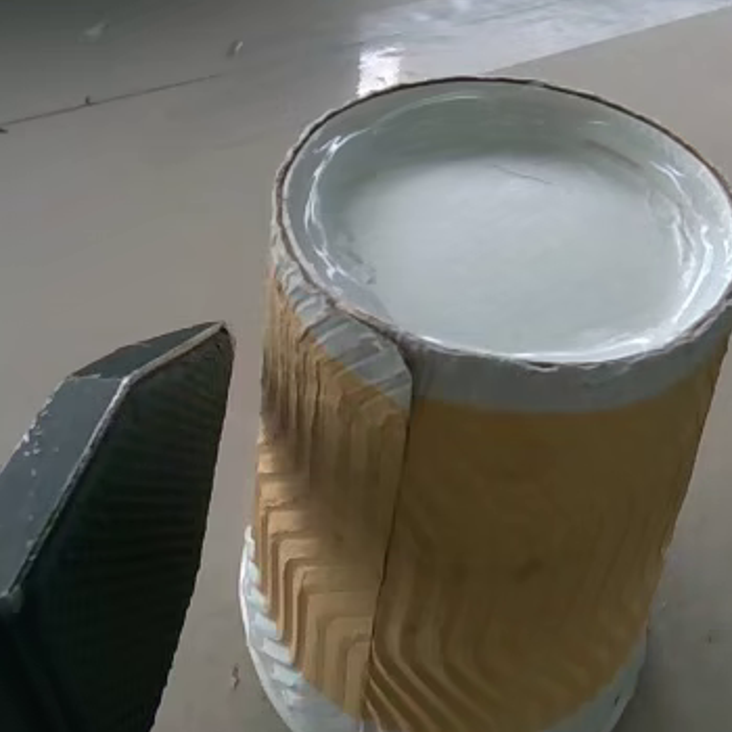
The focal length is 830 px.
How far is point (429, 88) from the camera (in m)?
0.111
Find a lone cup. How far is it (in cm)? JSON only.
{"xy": [494, 423], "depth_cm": 8.0}
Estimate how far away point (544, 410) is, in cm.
8.0
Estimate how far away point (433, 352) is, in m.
0.078
